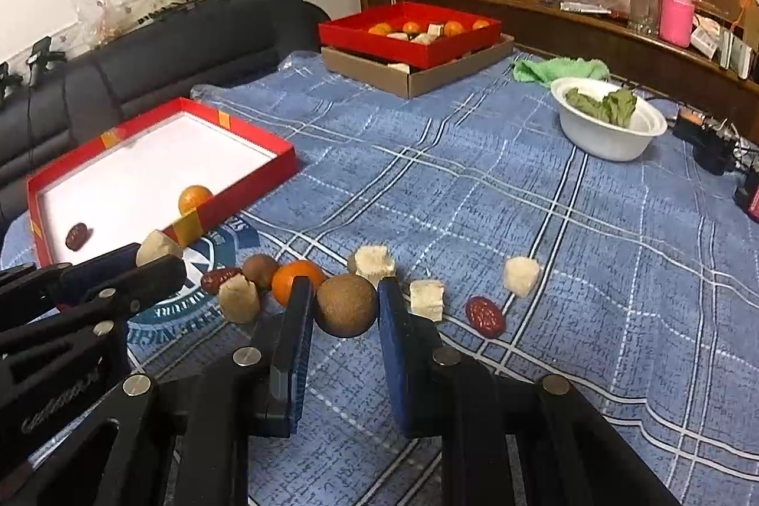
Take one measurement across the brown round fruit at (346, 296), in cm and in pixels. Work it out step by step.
Physical size ≈ 2.1 cm
Edges: (346, 273), (346, 338)
Apparent size = 338 - 273 = 65 px
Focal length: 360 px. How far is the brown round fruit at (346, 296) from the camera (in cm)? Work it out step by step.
Depth = focal length * physical size / apparent size = 360 * 2.1 / 65 = 11.6 cm
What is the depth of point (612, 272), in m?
0.21
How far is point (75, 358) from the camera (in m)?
0.08
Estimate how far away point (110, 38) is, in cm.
103.9
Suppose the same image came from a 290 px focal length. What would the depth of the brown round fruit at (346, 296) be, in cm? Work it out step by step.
Depth = focal length * physical size / apparent size = 290 * 2.1 / 65 = 9.4 cm
